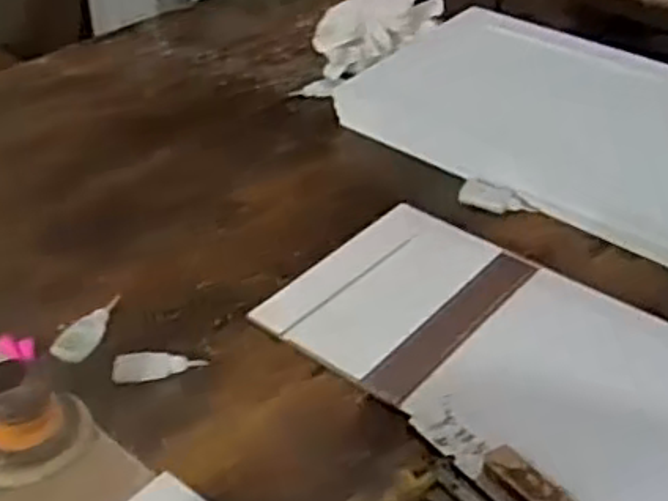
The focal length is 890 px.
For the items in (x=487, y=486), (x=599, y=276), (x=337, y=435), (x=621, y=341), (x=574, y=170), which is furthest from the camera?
(x=574, y=170)

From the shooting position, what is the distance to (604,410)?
111.5 cm

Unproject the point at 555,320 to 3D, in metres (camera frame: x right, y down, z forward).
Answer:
(0.280, 0.089, 1.126)

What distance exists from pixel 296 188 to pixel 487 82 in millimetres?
367

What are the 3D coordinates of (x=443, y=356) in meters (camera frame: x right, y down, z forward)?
(0.142, 0.138, 1.157)

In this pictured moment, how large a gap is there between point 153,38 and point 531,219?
0.863m

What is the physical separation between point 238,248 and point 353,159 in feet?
0.817

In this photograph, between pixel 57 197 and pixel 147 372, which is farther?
pixel 57 197

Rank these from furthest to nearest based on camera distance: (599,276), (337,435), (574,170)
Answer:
(574,170)
(599,276)
(337,435)

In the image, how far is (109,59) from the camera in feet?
5.412

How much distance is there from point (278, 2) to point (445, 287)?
899 millimetres

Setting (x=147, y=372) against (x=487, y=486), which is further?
(x=147, y=372)

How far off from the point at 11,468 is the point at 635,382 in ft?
2.366

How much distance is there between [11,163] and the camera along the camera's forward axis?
4.686 ft

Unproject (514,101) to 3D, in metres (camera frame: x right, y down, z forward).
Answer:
(0.298, -0.245, 1.474)

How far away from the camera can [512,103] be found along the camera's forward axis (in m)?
1.476

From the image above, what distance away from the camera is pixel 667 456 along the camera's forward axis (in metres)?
1.084

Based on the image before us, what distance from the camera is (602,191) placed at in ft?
4.493

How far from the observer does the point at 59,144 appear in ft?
4.754

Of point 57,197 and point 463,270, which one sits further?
point 57,197

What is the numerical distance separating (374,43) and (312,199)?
0.317m

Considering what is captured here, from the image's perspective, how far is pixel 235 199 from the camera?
1.514 m

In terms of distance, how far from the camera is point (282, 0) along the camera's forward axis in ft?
5.974
